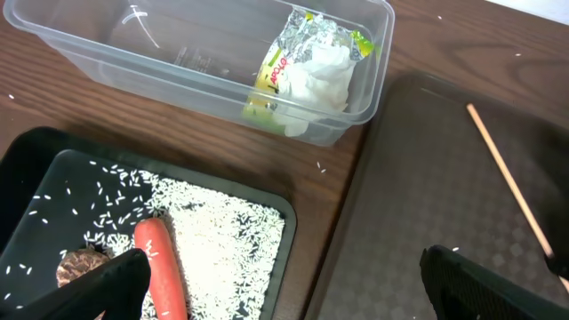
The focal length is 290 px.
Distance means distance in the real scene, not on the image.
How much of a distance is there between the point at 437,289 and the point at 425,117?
300 mm

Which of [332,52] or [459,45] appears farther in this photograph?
[459,45]

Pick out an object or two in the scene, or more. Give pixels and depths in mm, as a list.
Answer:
- orange carrot (161,268): 252 mm
- shallow black rectangular tray (36,169): 280 mm

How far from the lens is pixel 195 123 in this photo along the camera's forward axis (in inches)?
12.72

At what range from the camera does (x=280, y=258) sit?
285 mm

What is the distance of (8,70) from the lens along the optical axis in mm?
323

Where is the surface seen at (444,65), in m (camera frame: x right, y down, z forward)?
(0.204, -0.124, 0.372)

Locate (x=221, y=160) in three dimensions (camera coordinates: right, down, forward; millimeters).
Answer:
(-70, 0, 314)

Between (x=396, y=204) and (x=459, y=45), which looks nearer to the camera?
(x=396, y=204)

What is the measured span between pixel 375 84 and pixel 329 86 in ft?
0.154

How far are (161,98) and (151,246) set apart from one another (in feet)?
0.526

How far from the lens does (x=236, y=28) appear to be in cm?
35.8

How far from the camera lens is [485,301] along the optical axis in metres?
0.067

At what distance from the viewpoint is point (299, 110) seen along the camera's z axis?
24.4 cm

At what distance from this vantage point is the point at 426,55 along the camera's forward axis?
37.4 cm

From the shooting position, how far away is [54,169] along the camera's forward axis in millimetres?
293

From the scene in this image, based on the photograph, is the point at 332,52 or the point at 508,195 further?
the point at 508,195

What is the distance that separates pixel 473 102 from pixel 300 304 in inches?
12.36
